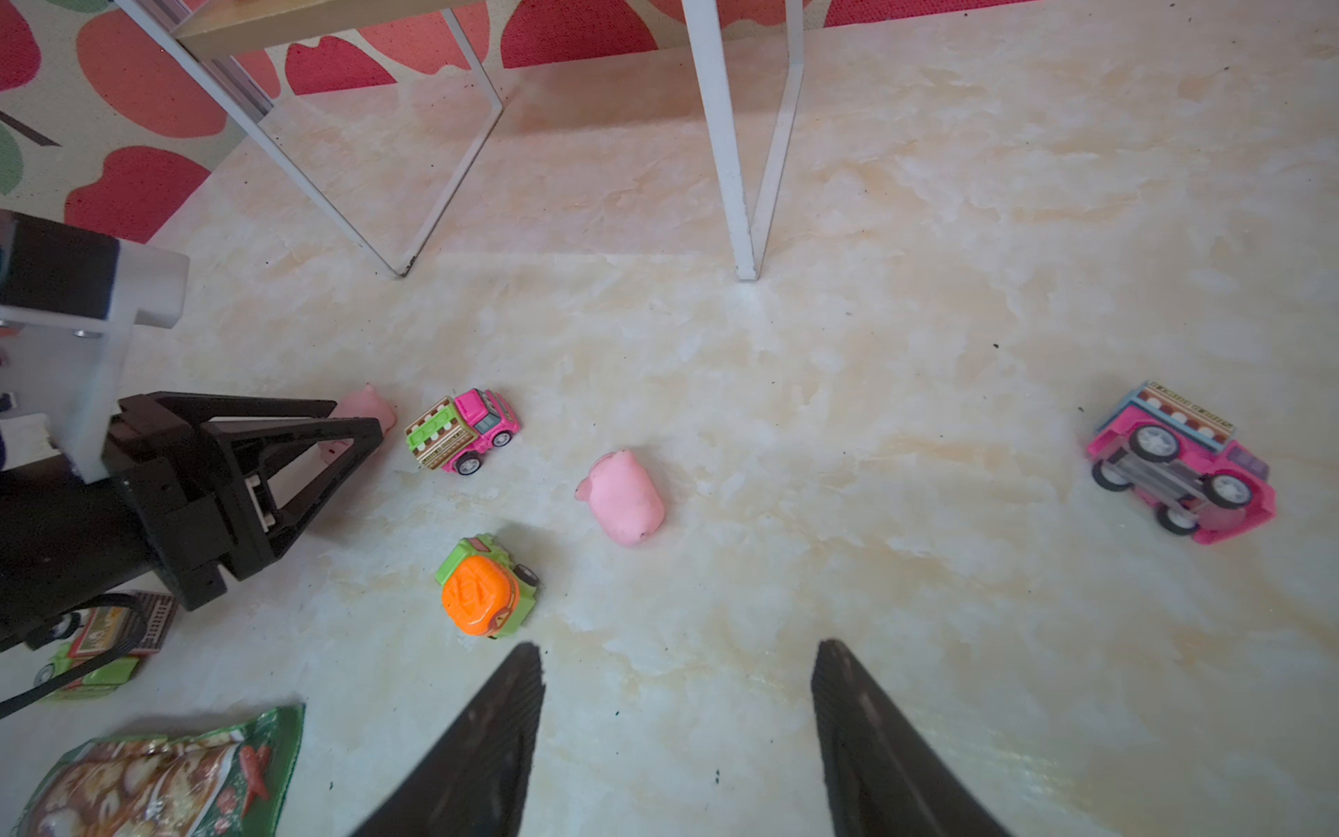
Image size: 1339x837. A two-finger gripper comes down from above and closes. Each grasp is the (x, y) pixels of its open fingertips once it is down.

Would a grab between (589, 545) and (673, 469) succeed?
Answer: Yes

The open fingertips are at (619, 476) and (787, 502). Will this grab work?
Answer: No

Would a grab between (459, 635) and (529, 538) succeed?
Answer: Yes

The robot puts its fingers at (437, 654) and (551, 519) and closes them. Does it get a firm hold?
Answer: Yes

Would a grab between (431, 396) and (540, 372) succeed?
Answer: No

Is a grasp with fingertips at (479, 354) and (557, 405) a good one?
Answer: No

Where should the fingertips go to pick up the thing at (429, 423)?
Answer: [[413, 496], [534, 382]]

